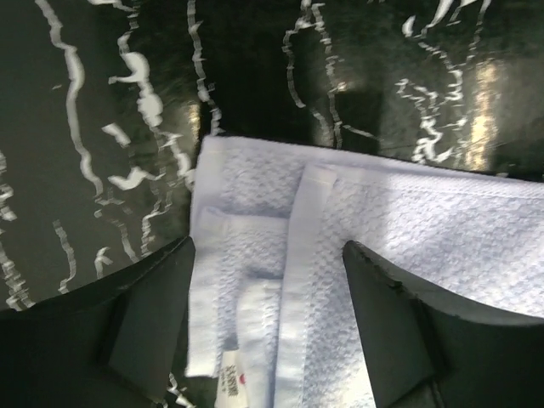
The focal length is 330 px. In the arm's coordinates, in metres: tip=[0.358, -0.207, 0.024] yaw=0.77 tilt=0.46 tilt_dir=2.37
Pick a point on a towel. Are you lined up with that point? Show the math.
Towel: at (240, 248)
Going straight down, the gripper lands at: (269, 245)
Error right in the image ≈ -0.013 m
Error up in the image ≈ -0.002 m
Image right, in the arm's axes = (cos(yaw), sin(yaw)) = (cos(0.77), sin(0.77)) = (0.718, 0.696)
Image up, in the arm's axes = (-sin(yaw), cos(yaw)) = (-0.696, 0.718)
Move = error right × image right + error up × image up = -0.013 × (0.718, 0.696) + (-0.002) × (-0.696, 0.718) = (-0.008, -0.010) m
New position = tip + move = (0.358, -0.207) + (-0.008, -0.010) = (0.350, -0.217) m
Distance to move = √((-0.008)² + (-0.010)²) = 0.013 m
Lined up (within 0.02 m)? 0.013 < 0.02, so yes
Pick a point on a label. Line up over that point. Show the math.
Label: at (231, 382)
Going straight down, the gripper lands at: (269, 245)
Error right in the image ≈ -0.020 m
Error up in the image ≈ -0.082 m
Image right, in the arm's axes = (cos(yaw), sin(yaw)) = (cos(0.77), sin(0.77)) = (0.718, 0.696)
Image up, in the arm's axes = (-sin(yaw), cos(yaw)) = (-0.696, 0.718)
Move = error right × image right + error up × image up = -0.020 × (0.718, 0.696) + (-0.082) × (-0.696, 0.718) = (0.043, -0.073) m
New position = tip + move = (0.358, -0.207) + (0.043, -0.073) = (0.401, -0.280) m
Distance to move = √(0.043² + (-0.073)²) = 0.085 m
Lined up to begin with (within 0.02 m)? 0.085 ≥ 0.02, so no
